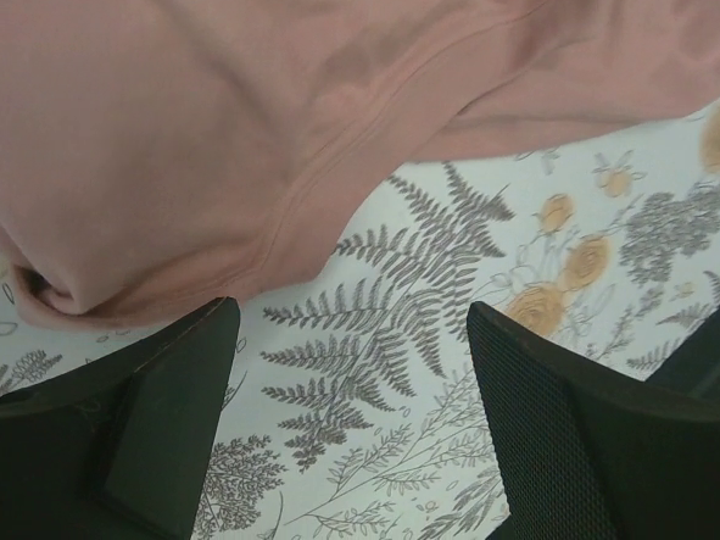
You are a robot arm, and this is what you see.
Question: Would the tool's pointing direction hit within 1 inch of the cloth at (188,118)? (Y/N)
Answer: N

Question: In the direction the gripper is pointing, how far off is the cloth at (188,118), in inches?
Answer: 2.1

